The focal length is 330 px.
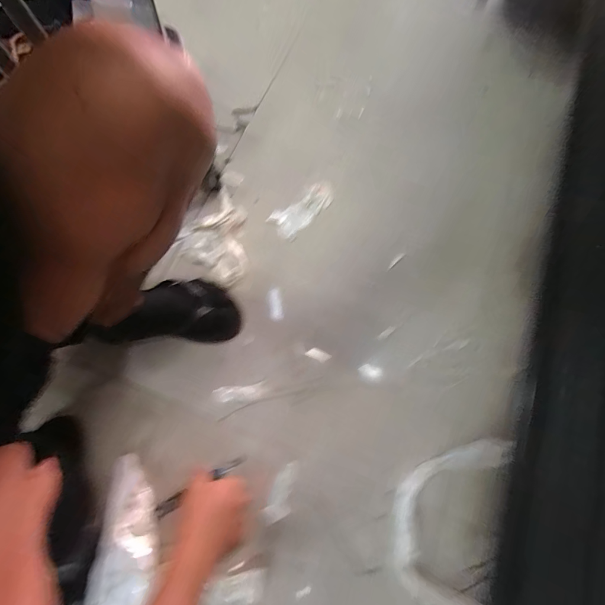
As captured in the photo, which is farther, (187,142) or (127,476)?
(127,476)

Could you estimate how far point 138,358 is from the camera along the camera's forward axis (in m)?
0.604

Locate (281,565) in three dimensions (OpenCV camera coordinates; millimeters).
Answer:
(-30, 378, 473)

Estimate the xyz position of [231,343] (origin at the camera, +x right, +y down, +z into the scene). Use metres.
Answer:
(-0.130, 0.075, 0.600)

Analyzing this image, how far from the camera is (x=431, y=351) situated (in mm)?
568

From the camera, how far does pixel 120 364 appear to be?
1.974ft

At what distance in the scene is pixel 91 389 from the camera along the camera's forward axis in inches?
23.13

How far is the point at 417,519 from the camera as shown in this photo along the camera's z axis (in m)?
0.492

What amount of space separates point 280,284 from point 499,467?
481 millimetres

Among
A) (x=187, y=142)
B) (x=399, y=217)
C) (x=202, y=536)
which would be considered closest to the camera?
(x=187, y=142)

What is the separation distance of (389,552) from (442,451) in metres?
0.163

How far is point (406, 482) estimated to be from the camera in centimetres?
50.9

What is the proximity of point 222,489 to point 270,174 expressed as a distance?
0.632 metres

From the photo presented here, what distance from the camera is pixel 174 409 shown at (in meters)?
0.566

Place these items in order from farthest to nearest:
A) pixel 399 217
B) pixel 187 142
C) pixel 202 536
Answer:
pixel 399 217, pixel 202 536, pixel 187 142

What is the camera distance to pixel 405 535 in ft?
1.587

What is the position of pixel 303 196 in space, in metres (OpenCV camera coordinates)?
(0.002, -0.232, 0.720)

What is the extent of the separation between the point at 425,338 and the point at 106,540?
58.0 cm

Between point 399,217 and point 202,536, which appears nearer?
point 202,536

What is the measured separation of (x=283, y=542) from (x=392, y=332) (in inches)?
14.56

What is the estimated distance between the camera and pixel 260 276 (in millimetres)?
667

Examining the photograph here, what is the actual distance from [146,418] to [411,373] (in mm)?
457
